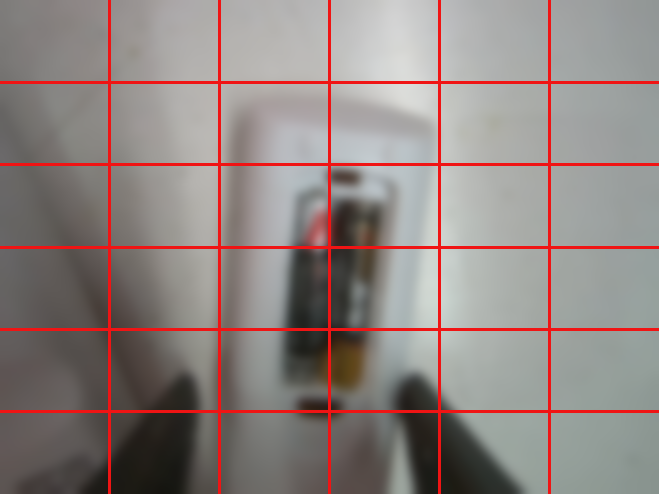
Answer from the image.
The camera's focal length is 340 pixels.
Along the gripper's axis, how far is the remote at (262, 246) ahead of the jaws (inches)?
0.4 inches

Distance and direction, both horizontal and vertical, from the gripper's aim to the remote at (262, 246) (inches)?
left: 0.3 inches, then up: 1.6 inches

